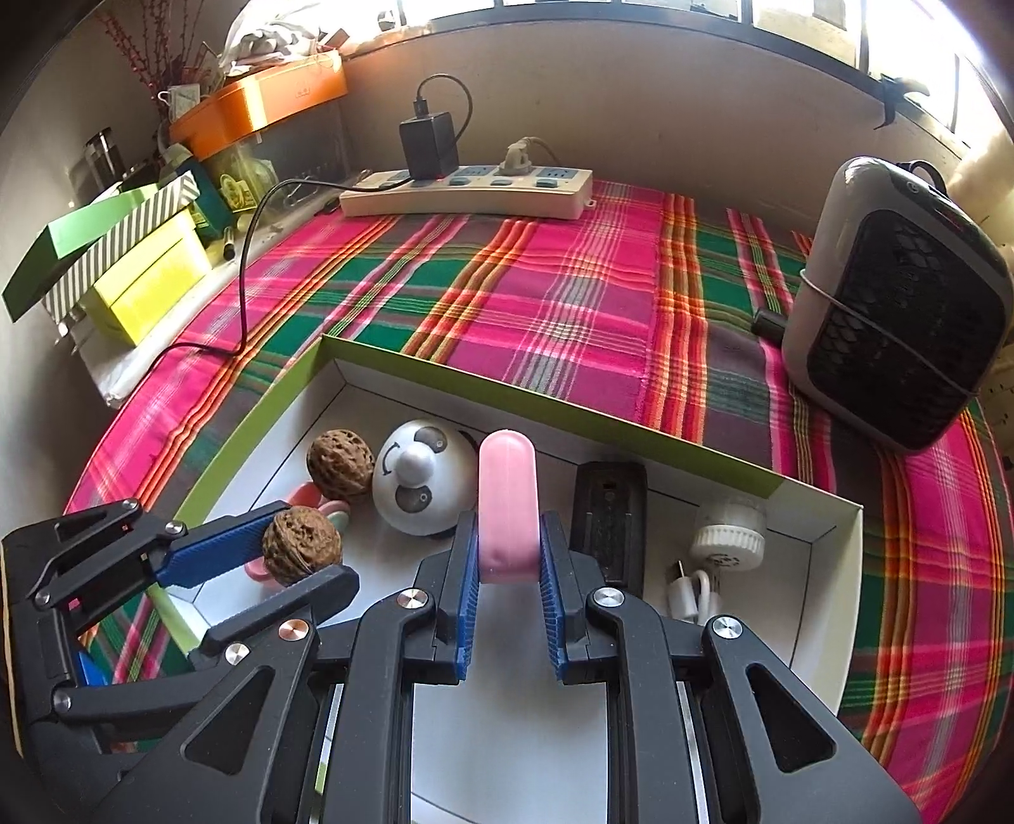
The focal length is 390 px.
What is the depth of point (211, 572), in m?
0.10
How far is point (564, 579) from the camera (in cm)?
8.5
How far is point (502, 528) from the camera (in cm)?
10.7
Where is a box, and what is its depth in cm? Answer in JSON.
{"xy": [491, 736], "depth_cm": 9.8}
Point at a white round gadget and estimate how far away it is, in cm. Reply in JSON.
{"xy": [428, 464], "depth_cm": 13.5}
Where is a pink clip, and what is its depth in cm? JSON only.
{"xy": [508, 493], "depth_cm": 11.3}
